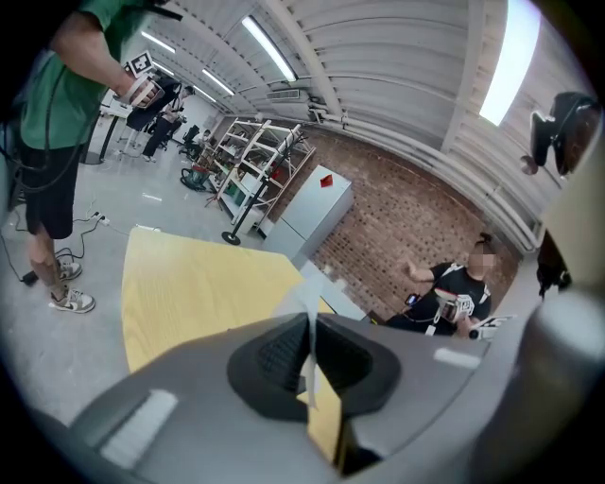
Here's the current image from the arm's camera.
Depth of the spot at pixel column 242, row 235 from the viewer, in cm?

220.7 cm

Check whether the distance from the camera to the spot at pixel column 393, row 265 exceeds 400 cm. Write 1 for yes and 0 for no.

0

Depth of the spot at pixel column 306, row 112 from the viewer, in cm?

231.2 cm

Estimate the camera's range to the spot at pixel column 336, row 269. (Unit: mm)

2058 mm

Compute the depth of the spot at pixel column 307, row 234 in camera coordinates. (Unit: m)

1.662 m

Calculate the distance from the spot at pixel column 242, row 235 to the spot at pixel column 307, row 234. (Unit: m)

1.187 m

